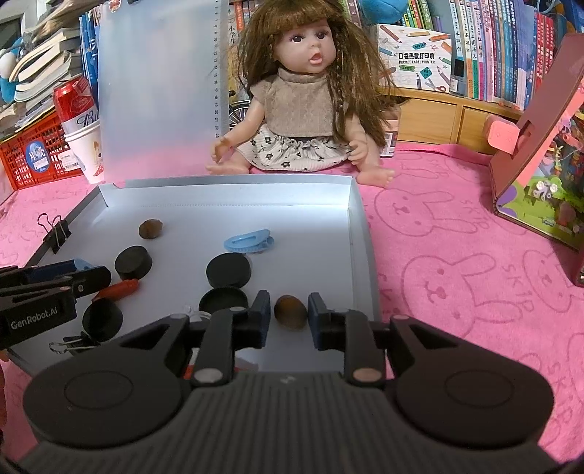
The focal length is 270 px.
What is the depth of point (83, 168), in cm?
34.3
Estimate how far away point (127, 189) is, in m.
0.272
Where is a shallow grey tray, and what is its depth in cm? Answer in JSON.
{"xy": [321, 251], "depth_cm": 21.2}
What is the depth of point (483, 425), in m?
0.032
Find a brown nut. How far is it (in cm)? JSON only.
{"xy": [291, 313], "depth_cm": 15.7}
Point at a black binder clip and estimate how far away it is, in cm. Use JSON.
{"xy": [59, 232], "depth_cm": 21.1}
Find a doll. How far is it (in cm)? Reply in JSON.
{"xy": [311, 68], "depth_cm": 25.2}
